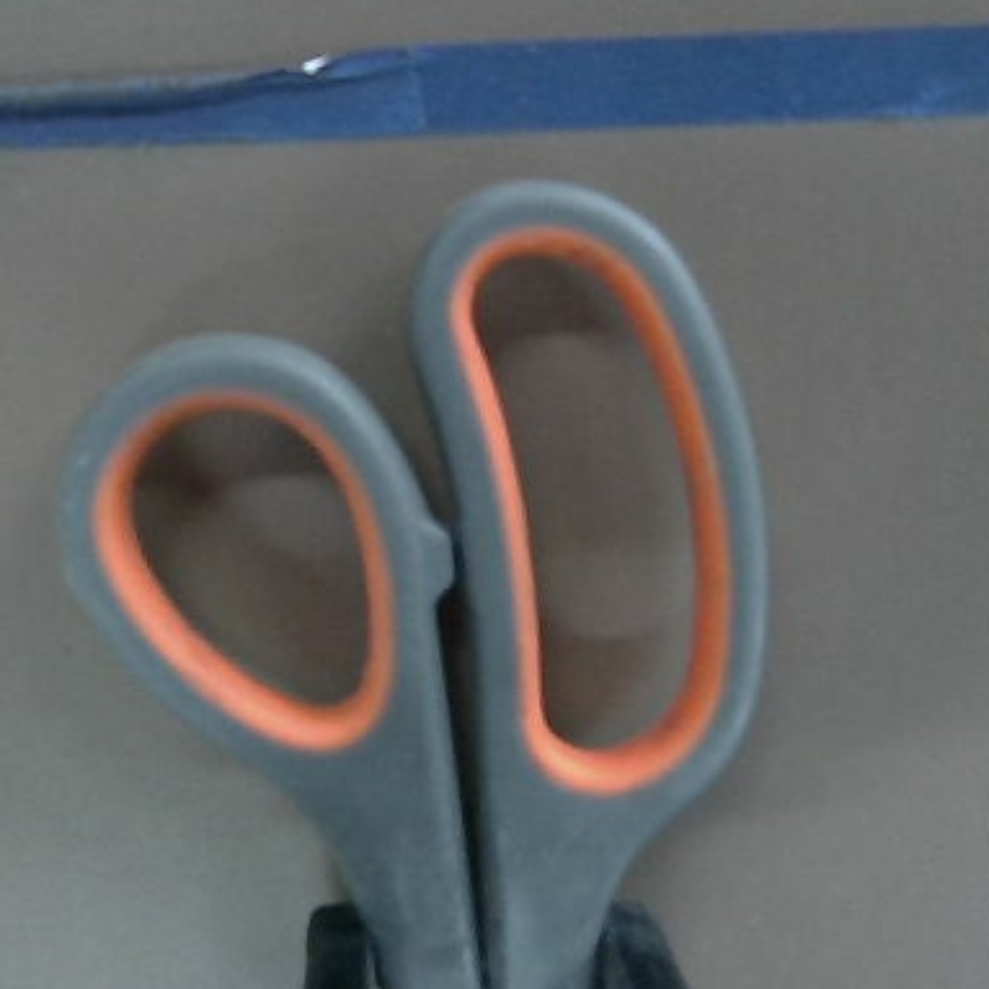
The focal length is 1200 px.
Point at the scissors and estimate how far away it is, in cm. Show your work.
Position in the image: (486, 936)
Opposite edges: (289, 797), (758, 504)
Apparent size = √((758 − 289)² + (797 − 504)²) = 553 px
Actual size ≈ 6.7 cm
Depth = focal length × actual size ÷ apparent size = 1200 × 6.7 ÷ 553 = 14.5 cm
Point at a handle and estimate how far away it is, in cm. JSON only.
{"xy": [362, 760], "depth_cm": 13.7}
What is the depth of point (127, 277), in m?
0.145
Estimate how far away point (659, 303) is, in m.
0.142
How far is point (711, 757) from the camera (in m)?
0.146
